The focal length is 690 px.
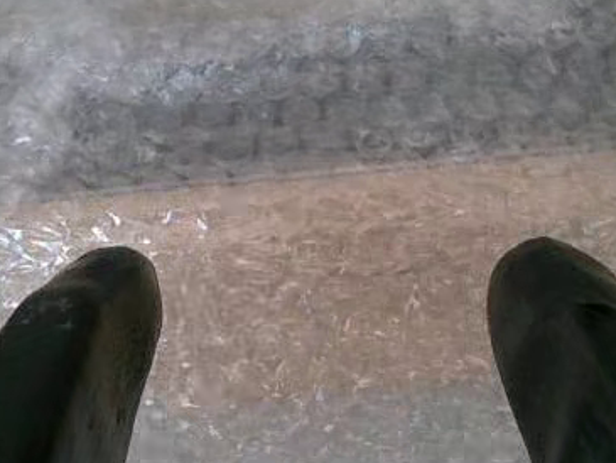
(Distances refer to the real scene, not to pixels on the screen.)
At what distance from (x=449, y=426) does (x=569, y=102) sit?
92mm

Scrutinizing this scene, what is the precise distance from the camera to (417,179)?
0.171 metres

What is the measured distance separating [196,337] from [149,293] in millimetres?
82

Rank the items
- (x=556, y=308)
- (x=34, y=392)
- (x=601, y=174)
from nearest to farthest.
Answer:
(x=34, y=392) → (x=556, y=308) → (x=601, y=174)

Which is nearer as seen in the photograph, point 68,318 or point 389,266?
point 68,318

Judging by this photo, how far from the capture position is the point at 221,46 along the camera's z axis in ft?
0.585

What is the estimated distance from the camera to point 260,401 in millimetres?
186

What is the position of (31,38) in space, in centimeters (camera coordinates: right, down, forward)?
(-7.7, -5.4, 18.7)

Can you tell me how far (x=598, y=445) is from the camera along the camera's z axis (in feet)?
0.230

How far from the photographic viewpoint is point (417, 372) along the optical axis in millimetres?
185

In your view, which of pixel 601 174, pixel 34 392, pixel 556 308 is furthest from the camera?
pixel 601 174

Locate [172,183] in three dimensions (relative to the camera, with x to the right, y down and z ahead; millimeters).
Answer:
(-34, -12, 171)

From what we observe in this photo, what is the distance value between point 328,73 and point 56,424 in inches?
5.25

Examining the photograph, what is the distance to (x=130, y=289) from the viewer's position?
8.9cm

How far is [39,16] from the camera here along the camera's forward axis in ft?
0.632

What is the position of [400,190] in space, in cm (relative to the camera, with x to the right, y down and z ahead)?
(2.3, -1.0, 17.0)

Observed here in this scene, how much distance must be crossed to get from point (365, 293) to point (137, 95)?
3.06 inches

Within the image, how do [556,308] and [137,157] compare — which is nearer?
[556,308]

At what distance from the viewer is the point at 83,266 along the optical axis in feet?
0.298

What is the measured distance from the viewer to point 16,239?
16.9 cm

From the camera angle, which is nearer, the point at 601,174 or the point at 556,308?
the point at 556,308

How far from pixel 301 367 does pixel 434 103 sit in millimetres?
77
